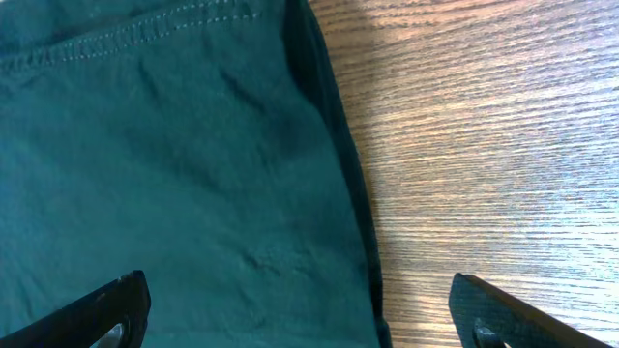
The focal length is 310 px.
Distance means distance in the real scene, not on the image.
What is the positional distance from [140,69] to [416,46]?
11.0 cm

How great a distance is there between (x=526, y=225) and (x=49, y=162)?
0.768 feet

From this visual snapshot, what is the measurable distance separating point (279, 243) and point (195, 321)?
7.8 centimetres

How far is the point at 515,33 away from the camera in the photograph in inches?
3.93

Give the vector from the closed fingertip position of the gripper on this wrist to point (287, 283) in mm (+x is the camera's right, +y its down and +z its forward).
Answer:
(-9, 18, 53)

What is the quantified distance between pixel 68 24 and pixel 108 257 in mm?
126

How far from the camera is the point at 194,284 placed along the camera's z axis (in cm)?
16.8

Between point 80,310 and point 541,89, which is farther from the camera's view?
point 541,89

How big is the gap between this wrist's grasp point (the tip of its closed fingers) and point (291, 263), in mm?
51

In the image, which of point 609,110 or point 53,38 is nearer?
point 609,110

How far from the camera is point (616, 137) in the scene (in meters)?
0.099

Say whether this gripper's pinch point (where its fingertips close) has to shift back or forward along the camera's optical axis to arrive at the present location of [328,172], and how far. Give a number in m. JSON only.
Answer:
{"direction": "forward", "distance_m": 0.030}

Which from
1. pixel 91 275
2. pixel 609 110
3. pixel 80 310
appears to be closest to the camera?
pixel 80 310

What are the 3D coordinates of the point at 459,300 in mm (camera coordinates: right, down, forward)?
(45, 37, 91)

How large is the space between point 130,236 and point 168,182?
0.051m

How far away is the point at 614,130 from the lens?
0.099 meters

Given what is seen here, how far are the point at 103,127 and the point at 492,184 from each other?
17.3 cm

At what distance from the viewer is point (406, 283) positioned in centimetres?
13.9

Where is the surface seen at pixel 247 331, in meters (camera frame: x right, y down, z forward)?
(-0.032, 0.084, 0.166)

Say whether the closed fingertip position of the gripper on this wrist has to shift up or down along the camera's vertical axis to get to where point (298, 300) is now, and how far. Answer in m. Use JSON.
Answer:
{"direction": "down", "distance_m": 0.025}

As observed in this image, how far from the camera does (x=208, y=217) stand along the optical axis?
15.1 centimetres

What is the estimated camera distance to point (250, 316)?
162 millimetres

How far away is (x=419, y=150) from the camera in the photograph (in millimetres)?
120

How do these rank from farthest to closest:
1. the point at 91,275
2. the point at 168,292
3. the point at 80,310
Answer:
the point at 91,275 → the point at 168,292 → the point at 80,310

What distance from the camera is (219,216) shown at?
0.489 feet

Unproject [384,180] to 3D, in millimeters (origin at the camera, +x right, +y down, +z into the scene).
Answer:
(32, 3, 128)
